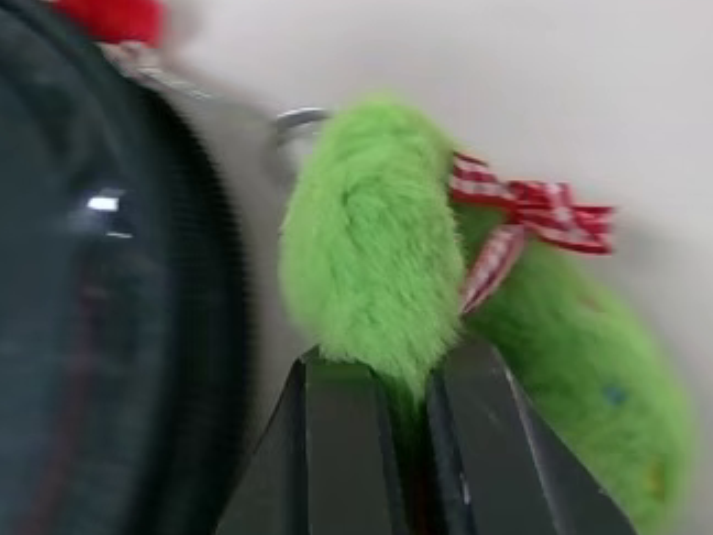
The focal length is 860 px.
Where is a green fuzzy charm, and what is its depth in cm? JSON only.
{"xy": [379, 243], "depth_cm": 8.9}
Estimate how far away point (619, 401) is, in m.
0.104
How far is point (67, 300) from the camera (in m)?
0.124
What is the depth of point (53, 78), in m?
0.139
